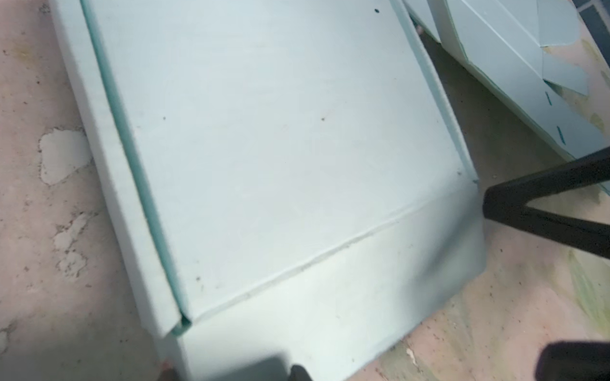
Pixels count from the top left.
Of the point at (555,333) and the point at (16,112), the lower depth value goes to the point at (16,112).
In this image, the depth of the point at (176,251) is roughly 3.2 in.
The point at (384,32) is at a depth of 6.6 in.
